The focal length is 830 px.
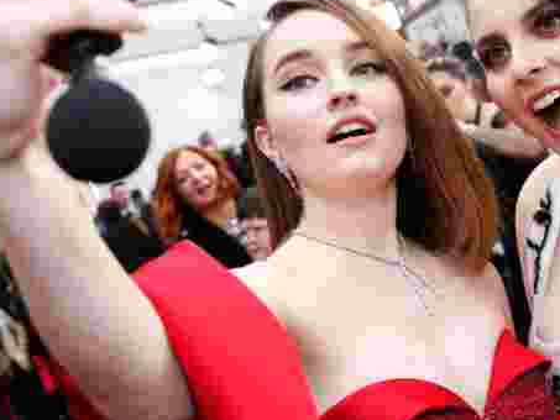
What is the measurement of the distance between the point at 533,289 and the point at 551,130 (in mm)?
301

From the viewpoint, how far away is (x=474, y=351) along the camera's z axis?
1.14 metres

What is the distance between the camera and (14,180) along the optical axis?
69 centimetres

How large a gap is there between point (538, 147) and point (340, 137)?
1.57 m

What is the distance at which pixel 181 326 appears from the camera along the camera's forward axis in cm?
86

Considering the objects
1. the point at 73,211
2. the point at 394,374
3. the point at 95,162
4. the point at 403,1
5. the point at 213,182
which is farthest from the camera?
the point at 403,1

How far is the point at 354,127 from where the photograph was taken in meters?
1.13

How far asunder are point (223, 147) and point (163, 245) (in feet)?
37.4

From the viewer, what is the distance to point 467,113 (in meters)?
2.96

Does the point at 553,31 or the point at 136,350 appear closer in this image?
the point at 136,350

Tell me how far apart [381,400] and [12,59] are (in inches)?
23.4

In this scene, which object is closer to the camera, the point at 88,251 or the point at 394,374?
the point at 88,251

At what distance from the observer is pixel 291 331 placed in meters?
1.04

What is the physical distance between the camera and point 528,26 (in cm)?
122

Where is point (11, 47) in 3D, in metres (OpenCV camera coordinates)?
(-0.19, -0.12, 0.62)

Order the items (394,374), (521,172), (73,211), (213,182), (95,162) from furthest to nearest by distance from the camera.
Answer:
(213,182) > (521,172) > (394,374) > (73,211) > (95,162)

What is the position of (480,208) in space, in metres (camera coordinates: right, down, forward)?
(0.32, 0.00, 1.30)

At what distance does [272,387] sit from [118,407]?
16cm

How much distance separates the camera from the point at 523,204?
5.02 ft

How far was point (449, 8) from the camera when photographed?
480 inches

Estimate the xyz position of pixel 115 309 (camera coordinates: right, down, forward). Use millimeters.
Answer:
(-148, 90, 776)

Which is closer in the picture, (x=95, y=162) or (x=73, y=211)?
(x=95, y=162)

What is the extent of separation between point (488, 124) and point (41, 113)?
2.63m
